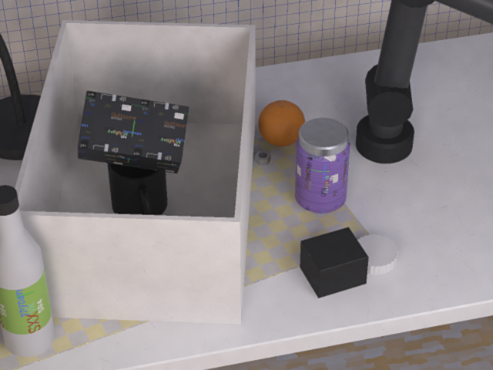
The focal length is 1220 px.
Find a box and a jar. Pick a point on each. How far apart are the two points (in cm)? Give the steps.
Box: at (132, 132), depth ~ 149.6 cm
Jar: at (322, 165), depth ~ 154.0 cm
Difference across the image ~ 23.9 cm
Depth difference = 154.0 - 149.6 = 4.4 cm
Total distance = sqrt(difference across the image**2 + depth difference**2) = sqrt(23.9**2 + 4.4**2) = 24.3 cm
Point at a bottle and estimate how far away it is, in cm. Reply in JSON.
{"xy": [21, 284], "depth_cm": 134.4}
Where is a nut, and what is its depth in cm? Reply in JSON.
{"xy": [263, 157], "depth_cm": 168.7}
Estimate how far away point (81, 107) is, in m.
1.73
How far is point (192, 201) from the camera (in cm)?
161.8
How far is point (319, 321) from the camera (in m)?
1.47
